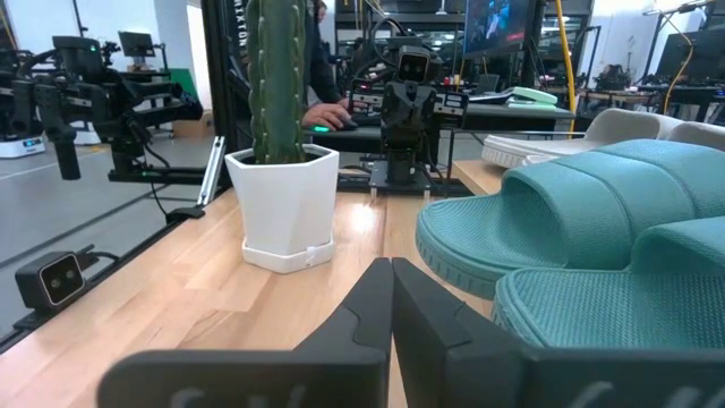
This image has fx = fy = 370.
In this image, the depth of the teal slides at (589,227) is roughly 14.9 centimetres.
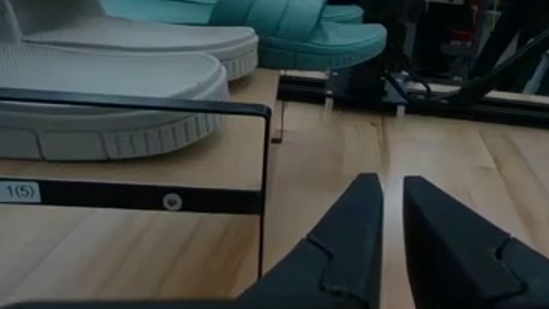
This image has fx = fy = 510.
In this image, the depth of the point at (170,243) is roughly 42.6 centimetres.
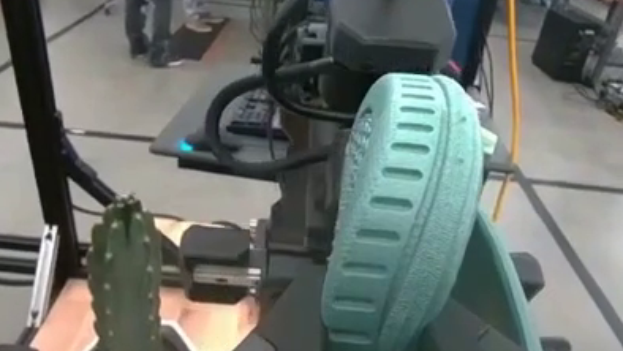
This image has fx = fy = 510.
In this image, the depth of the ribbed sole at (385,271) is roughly 7.9 centimetres.
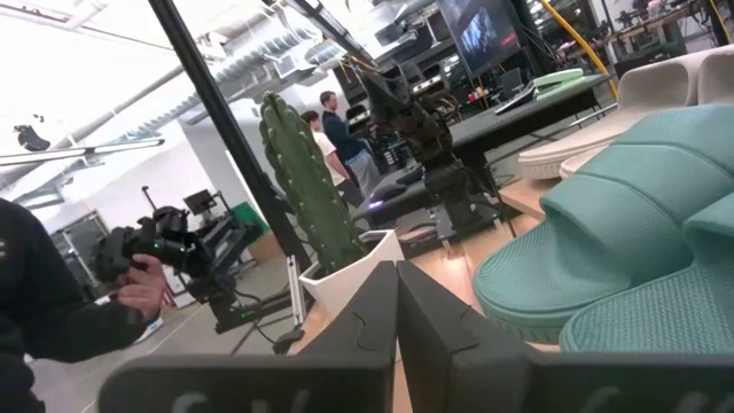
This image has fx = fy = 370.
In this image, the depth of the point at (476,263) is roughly 63.0 centimetres.
